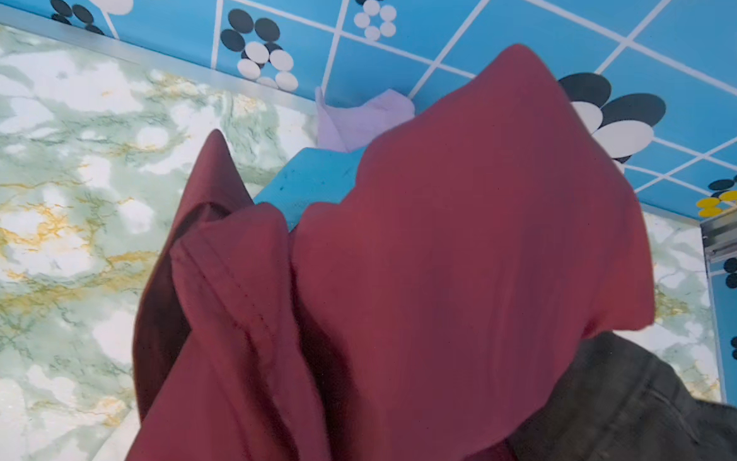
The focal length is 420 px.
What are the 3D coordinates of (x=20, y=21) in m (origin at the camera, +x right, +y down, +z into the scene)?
(-0.347, -0.194, 0.391)

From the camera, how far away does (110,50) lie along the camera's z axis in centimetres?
40.9

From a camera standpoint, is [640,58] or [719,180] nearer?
[640,58]

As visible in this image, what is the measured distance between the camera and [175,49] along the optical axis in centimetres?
43.5

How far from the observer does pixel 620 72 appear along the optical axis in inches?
15.98

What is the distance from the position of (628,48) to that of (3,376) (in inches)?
21.88

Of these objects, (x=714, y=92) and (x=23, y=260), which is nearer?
(x=23, y=260)

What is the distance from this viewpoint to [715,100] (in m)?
0.419

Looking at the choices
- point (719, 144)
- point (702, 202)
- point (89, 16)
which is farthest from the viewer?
point (702, 202)

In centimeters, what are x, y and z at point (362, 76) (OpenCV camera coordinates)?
(-0.8, -14.6, 44.2)

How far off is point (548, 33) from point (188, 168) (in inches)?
12.99

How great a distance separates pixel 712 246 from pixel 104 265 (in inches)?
26.41

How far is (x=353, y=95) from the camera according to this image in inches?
18.30

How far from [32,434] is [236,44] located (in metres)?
0.368

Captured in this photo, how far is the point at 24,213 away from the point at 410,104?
1.217 ft

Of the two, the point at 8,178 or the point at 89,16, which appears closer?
the point at 8,178

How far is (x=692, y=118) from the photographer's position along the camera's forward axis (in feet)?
1.441

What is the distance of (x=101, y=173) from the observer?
1.179 feet

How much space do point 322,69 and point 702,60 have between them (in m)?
0.322

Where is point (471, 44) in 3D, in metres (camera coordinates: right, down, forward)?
(0.088, -0.153, 0.397)

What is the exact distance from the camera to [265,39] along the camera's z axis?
1.361 ft

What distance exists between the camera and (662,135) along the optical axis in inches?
18.28

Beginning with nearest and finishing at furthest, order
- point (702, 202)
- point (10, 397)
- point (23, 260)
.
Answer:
point (10, 397) → point (23, 260) → point (702, 202)
